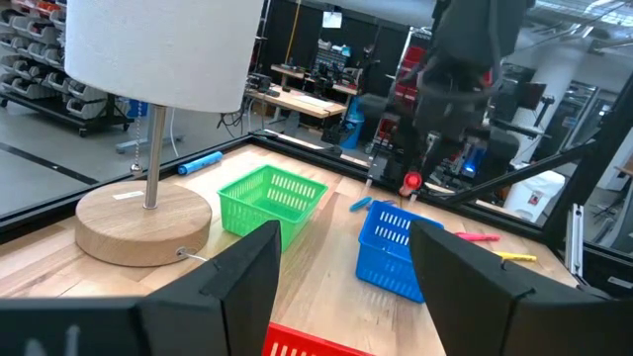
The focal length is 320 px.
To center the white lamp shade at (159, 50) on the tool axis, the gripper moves 142 millimetres to the left and 67 millimetres up.
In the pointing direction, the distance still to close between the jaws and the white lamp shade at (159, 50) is 185 millimetres.
